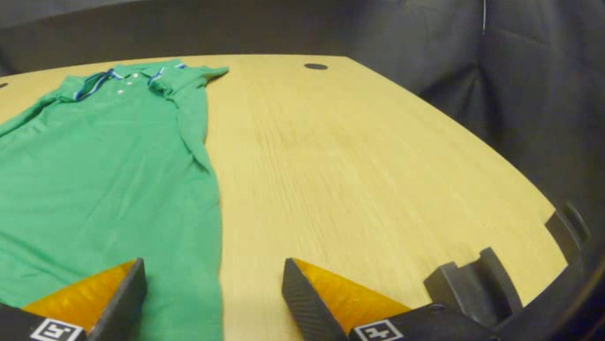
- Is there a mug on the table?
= No, there is no mug on the table.
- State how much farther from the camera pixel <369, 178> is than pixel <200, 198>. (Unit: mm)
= 56
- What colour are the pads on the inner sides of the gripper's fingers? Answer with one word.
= Orange
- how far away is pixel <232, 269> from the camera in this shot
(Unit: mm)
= 170
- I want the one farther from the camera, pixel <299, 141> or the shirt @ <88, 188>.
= pixel <299, 141>
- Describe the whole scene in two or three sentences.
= A green polo shirt with blue and white trim on its collar lies spread out on the left side of a light wooden table. Two black gripper fingers with orange inner pads and black-and-white square markers reach in from the bottom of the view. Dark material hangs behind the table, and the right part of the tabletop is mostly bare.
